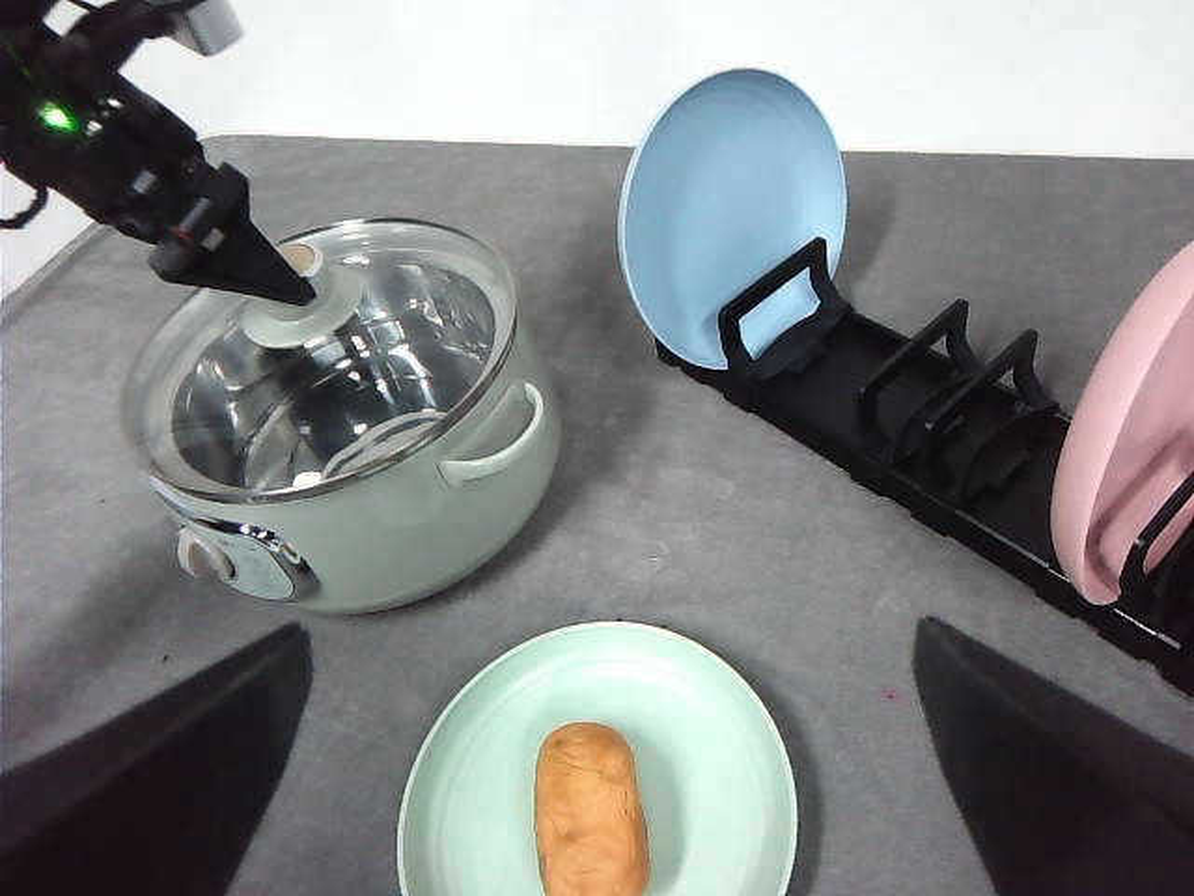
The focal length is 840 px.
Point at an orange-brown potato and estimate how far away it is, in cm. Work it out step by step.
Pixel: (592, 809)
Endpoints: (534, 809), (642, 809)
Size in pixels = 642 - 534 = 108 px
True size ≈ 5.1 cm
Distance from the camera = focal length * true size / size in pixels = 840 * 5.1 / 108 = 39.7 cm
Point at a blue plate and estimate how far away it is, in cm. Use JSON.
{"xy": [732, 213], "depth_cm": 60.3}
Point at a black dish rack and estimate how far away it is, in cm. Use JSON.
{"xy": [933, 439], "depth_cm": 49.8}
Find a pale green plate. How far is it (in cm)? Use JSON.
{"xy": [469, 786], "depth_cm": 45.4}
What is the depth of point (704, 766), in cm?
44.3
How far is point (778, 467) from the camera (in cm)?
57.1
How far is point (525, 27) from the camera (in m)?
0.831
